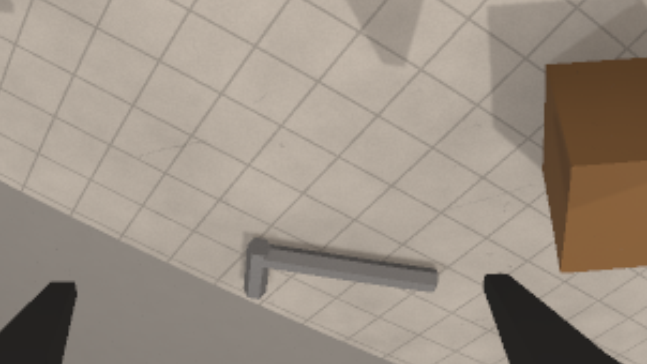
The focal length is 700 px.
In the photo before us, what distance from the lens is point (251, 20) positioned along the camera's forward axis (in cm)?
19.6

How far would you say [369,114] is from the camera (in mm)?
217

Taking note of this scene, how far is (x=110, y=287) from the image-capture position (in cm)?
163.0

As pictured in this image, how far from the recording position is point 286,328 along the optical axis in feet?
5.488

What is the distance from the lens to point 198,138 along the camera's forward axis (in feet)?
0.756

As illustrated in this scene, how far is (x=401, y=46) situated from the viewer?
0.198 m

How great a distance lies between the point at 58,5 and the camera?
196 mm
